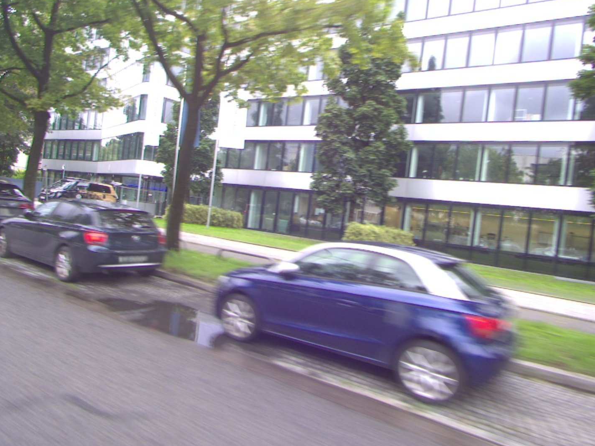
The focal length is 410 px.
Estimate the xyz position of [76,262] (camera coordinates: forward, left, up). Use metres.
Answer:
(7.25, 3.76, -0.64)

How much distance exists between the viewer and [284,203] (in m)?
35.4

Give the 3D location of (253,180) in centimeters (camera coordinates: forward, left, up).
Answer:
(3222, 341, 314)

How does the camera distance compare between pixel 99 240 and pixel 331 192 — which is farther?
pixel 331 192

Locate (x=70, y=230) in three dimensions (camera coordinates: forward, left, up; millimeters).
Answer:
(7503, 4007, -135)

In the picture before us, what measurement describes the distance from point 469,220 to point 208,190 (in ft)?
58.8

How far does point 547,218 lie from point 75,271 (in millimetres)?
22200

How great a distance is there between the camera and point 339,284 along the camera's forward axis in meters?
4.56

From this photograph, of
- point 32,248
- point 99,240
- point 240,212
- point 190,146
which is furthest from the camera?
point 240,212

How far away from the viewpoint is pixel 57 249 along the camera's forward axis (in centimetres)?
773

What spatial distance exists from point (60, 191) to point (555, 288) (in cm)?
2738

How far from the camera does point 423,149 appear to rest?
27316mm

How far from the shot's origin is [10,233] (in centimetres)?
882

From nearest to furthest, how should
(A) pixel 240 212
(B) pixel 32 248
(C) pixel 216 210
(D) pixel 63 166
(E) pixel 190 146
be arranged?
1. (B) pixel 32 248
2. (E) pixel 190 146
3. (C) pixel 216 210
4. (A) pixel 240 212
5. (D) pixel 63 166

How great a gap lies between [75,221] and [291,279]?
215 inches

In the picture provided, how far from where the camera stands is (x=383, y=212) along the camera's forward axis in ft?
85.7

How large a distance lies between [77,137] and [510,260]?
44.8 meters

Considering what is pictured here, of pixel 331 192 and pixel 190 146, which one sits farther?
pixel 331 192

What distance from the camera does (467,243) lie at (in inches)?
914

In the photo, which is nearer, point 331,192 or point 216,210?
point 331,192

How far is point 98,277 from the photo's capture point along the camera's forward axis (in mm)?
8132

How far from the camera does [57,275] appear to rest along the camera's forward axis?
23.8ft

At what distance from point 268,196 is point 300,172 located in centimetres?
529
